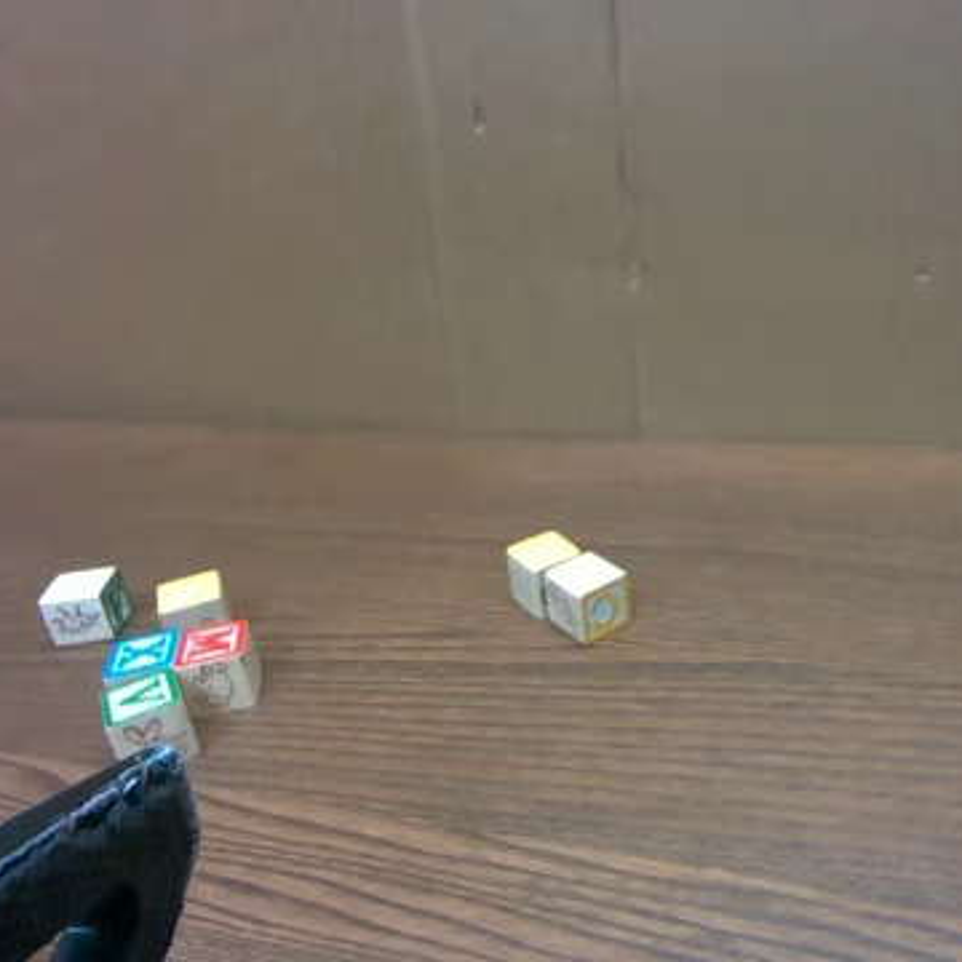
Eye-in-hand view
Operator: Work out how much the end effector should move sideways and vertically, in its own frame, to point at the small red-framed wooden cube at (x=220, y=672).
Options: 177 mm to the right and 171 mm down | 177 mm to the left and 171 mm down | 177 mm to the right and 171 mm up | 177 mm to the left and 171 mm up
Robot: 177 mm to the left and 171 mm down
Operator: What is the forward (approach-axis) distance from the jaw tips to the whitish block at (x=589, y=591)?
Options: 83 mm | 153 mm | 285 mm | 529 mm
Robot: 285 mm
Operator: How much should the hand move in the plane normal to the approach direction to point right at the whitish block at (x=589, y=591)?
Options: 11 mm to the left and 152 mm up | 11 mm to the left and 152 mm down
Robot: 11 mm to the left and 152 mm down
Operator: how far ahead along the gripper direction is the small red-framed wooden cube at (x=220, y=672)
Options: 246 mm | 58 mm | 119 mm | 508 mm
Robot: 246 mm
